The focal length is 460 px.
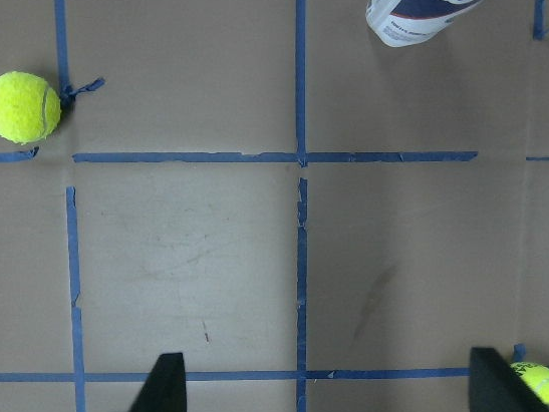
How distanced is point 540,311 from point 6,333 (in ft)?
1.909

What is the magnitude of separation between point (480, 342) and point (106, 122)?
1.525ft

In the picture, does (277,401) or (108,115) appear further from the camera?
(277,401)

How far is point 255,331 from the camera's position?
510 mm

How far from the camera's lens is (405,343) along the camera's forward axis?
0.511 m

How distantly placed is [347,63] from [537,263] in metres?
0.298

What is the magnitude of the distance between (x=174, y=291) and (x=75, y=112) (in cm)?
21.1

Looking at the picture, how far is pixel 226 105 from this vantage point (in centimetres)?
47.4

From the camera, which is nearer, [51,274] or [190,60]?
[190,60]

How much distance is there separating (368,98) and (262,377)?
1.057 feet

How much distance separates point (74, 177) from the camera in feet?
1.595

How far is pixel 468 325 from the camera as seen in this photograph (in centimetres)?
50.8

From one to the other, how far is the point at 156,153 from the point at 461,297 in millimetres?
361

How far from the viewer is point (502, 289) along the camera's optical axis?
50.2cm

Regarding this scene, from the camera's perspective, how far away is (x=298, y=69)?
1.538 ft

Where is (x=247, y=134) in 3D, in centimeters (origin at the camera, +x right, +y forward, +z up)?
(-2.8, 47.9, 7.4)

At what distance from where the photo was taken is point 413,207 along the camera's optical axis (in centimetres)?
48.9

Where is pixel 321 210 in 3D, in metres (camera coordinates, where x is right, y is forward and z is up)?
(0.050, 0.490, -0.004)

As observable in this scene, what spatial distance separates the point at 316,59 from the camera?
46.7 cm

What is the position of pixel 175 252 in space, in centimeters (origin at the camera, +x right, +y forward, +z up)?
(-10.5, 49.7, -4.9)

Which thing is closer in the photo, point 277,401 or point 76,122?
point 76,122
